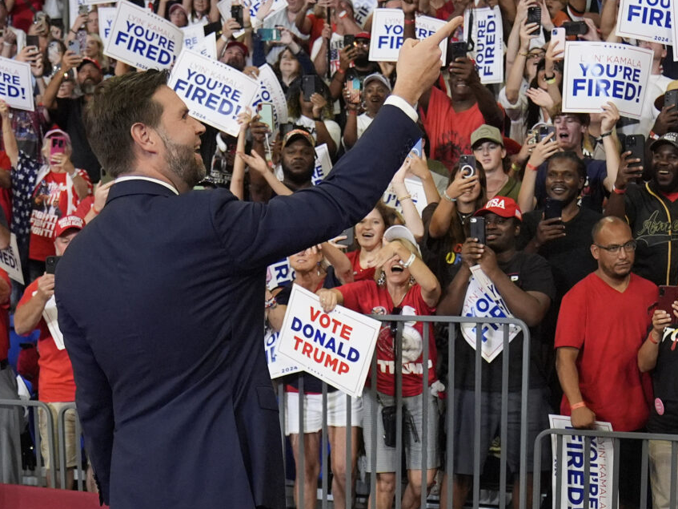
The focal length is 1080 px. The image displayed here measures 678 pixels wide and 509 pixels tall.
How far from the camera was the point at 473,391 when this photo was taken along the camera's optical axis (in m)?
5.50

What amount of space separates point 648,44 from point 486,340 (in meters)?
3.14

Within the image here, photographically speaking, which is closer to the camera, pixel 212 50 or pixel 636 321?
pixel 636 321

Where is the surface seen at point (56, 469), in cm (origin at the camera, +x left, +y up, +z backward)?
(165, -126, -638)

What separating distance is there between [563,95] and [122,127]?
4.42m

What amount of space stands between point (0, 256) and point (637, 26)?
4404 mm

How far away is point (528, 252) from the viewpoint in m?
5.80

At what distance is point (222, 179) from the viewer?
7.55 m

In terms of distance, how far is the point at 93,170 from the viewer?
28.8 feet

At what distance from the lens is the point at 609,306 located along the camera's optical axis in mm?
5428

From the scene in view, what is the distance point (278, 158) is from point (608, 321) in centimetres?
289

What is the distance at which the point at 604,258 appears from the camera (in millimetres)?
5461

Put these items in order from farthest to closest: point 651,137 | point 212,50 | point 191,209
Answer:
point 212,50
point 651,137
point 191,209

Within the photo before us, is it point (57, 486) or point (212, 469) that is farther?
point (57, 486)

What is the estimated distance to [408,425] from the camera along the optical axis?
18.1 ft

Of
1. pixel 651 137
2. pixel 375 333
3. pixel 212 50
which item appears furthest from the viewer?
pixel 212 50

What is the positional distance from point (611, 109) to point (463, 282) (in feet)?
5.16

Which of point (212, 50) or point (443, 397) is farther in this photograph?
point (212, 50)

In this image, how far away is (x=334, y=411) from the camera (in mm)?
5662

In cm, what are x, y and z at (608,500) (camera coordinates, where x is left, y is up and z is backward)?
(-128, -117, -510)

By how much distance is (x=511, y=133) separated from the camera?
770 cm

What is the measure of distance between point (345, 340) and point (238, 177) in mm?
2169

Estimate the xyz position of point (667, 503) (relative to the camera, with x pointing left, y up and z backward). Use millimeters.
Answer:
(-1595, -1207, -5190)
